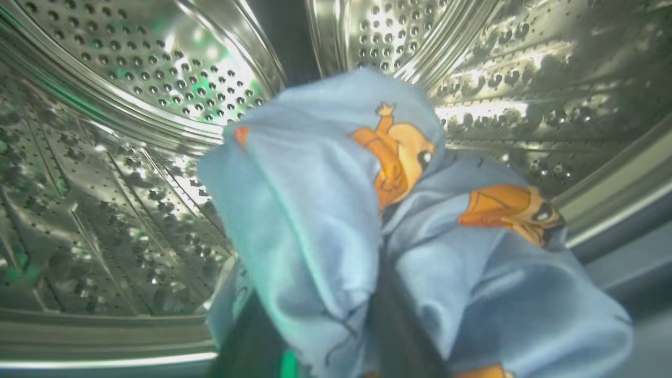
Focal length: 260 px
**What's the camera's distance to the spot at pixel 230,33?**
About 25.0cm

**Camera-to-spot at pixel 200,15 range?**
About 23.9cm

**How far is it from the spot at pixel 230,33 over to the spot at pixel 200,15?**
About 3.1cm

